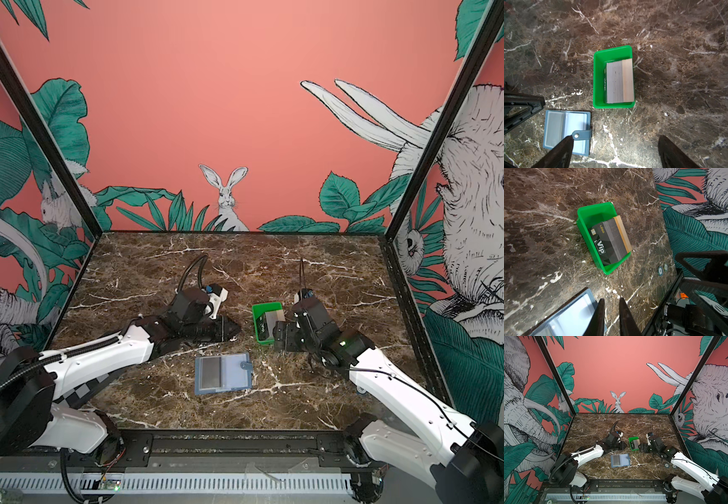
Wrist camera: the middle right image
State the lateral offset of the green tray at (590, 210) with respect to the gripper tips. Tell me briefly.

Probably 0.040 metres left.

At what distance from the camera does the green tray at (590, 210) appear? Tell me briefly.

The camera is 0.193 metres from the green tray at (590, 210).

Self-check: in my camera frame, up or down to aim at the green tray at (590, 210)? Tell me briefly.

In the picture, up.

